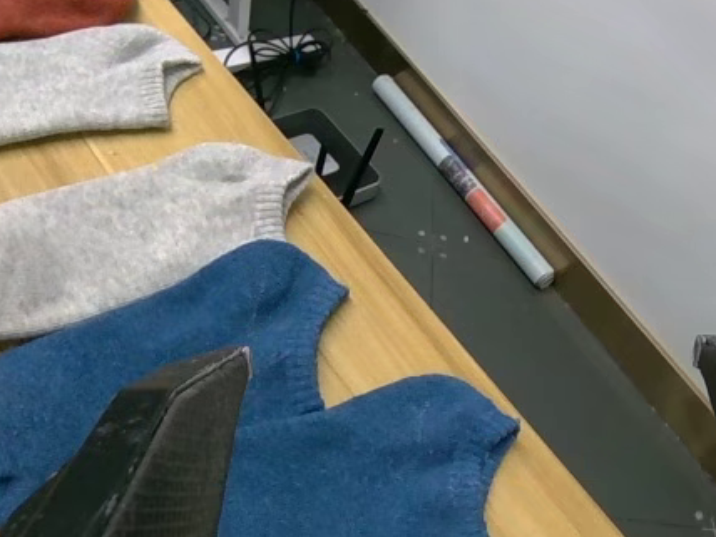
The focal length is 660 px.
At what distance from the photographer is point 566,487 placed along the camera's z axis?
0.989ft

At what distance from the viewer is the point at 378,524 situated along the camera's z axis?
26.9 cm

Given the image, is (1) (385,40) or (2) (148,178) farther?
(1) (385,40)

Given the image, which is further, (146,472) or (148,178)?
(148,178)

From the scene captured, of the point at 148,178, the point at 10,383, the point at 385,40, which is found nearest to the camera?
the point at 10,383

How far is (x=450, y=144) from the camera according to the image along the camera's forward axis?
4.434 ft

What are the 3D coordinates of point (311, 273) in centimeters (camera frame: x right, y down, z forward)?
(-2.2, 0.3, 33.1)

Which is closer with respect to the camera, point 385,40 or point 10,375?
point 10,375

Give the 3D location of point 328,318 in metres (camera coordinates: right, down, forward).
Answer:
(-0.014, 0.026, 0.328)

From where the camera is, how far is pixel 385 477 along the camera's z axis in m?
0.28

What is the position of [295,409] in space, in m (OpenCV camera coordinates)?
(-0.027, 0.062, 0.290)

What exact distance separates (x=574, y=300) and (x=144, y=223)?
993 millimetres

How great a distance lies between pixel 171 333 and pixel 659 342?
972mm

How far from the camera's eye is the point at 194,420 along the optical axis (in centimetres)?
8.2

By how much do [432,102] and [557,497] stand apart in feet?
3.80

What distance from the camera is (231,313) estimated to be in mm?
306

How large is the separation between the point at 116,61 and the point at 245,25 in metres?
1.09

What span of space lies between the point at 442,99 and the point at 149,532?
1.34 metres

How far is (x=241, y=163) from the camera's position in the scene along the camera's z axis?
36.8 cm

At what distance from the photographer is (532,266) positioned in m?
1.20

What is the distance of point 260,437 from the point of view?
27.6 centimetres

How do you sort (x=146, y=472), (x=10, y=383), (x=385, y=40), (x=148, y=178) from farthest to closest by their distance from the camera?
1. (x=385, y=40)
2. (x=148, y=178)
3. (x=10, y=383)
4. (x=146, y=472)

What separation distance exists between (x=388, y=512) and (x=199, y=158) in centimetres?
20.9
